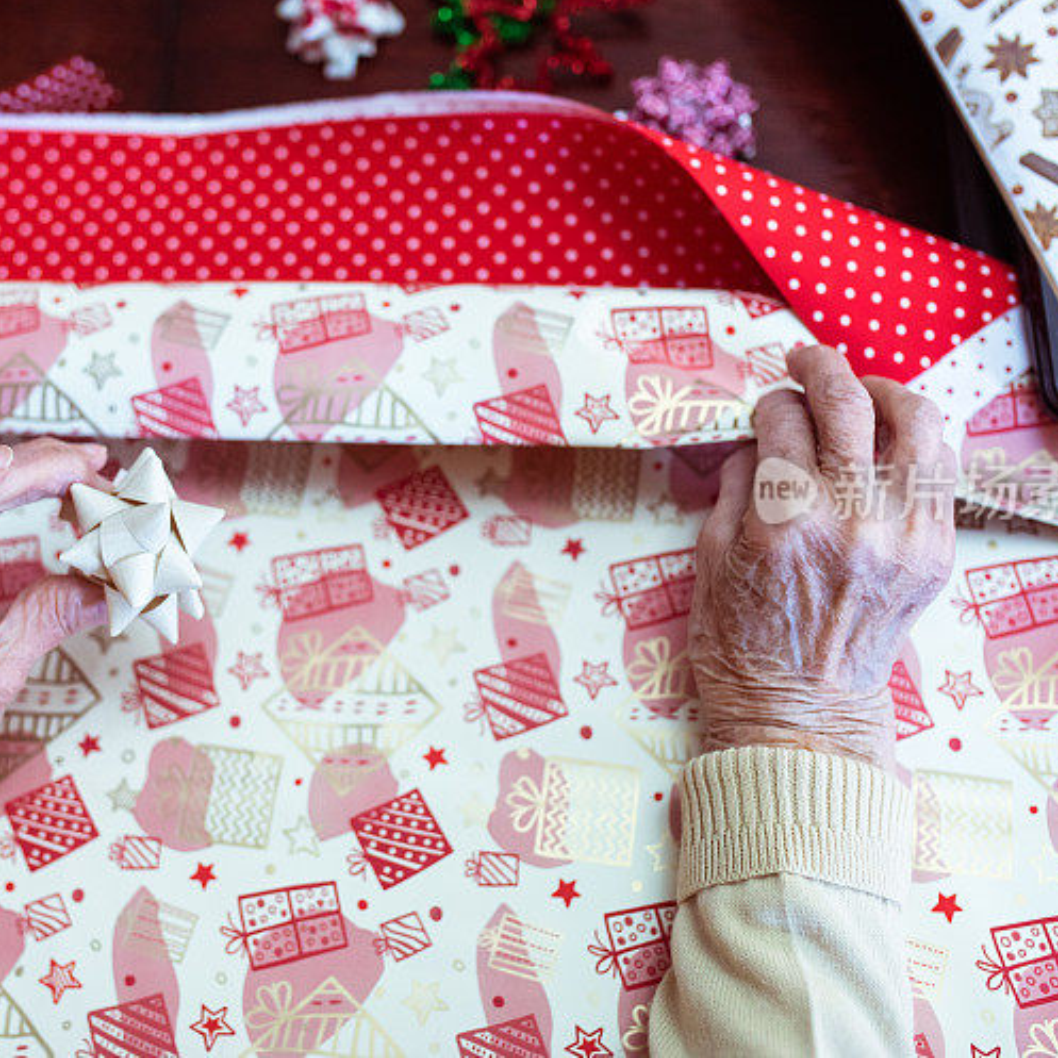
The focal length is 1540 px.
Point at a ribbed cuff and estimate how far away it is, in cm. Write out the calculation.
Pixel: (792, 820)
Opposite edges: (682, 812), (912, 831)
Apparent size = √((912 - 682)² + (831 - 812)²) = 231 px
Actual size ≈ 8.3 cm
Depth = focal length · actual size / apparent size = 1540 · 8.3 / 231 = 55.3 cm
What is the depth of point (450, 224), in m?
0.64
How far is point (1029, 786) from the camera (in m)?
0.59
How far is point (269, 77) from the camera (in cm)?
71.0
